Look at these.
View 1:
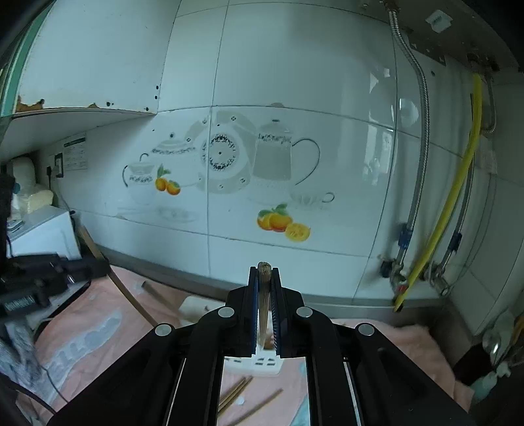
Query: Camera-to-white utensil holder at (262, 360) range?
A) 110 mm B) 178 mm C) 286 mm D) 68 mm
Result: C
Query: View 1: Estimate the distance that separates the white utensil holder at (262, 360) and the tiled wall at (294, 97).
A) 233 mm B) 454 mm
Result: B
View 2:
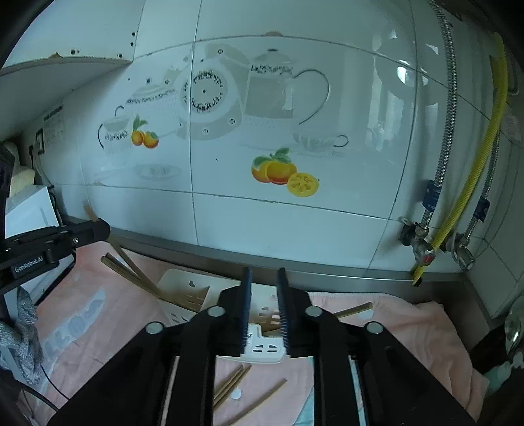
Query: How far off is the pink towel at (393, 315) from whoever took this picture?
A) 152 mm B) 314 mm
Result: B
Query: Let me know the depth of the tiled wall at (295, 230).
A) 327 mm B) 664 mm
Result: A
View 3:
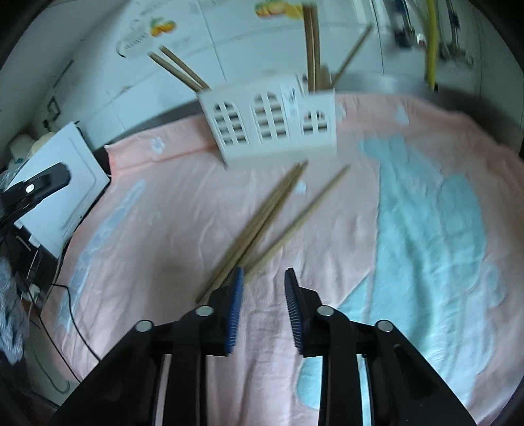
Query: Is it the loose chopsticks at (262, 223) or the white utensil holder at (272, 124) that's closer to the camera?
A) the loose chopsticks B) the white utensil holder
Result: A
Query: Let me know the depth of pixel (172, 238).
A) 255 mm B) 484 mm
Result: A
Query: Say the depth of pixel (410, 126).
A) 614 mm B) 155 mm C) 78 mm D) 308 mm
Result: D
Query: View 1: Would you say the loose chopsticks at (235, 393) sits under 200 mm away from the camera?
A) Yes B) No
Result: B
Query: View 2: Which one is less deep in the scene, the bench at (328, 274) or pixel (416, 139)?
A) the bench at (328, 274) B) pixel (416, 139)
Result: B
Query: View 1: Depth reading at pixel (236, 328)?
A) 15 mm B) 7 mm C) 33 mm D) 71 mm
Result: D
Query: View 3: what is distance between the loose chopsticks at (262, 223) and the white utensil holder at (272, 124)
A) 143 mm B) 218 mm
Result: A
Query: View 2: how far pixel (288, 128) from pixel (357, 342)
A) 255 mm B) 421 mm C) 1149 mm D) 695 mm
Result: A
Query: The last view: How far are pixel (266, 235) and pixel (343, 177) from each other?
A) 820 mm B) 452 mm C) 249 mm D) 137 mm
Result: D
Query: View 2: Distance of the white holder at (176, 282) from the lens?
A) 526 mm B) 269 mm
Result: B
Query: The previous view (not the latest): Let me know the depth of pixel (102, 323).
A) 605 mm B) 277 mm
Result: B
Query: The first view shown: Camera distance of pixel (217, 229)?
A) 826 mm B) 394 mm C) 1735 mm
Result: B
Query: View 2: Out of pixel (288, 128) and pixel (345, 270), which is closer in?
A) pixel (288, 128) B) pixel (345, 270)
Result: A
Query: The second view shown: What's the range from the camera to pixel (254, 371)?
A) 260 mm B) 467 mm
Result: A
